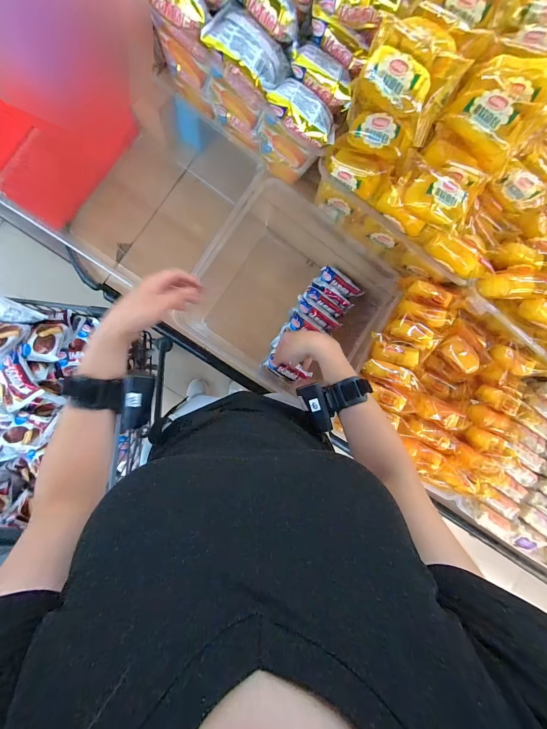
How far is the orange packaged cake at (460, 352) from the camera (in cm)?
52.4
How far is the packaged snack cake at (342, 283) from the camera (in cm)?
60.1
